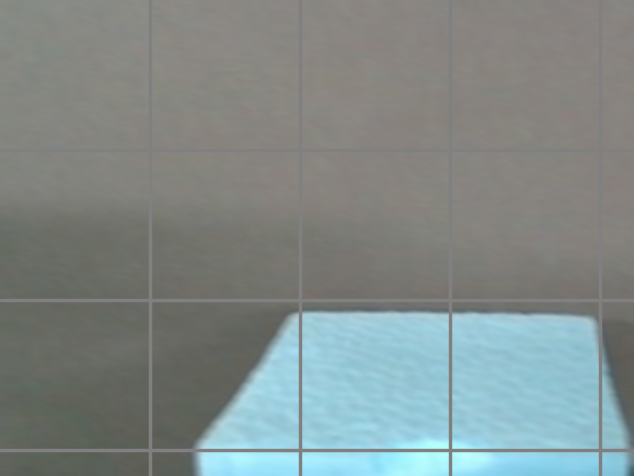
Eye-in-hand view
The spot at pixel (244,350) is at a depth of 19.0 cm.
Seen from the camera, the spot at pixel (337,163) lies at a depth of 17.9 cm.
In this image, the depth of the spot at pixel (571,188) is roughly 17.1 cm.
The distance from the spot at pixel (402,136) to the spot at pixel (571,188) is 3.6 cm.
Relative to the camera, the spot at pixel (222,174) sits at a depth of 18.4 cm.
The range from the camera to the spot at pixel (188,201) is 18.6 cm.
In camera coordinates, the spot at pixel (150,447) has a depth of 19.8 cm.
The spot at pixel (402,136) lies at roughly 17.5 cm from the camera.
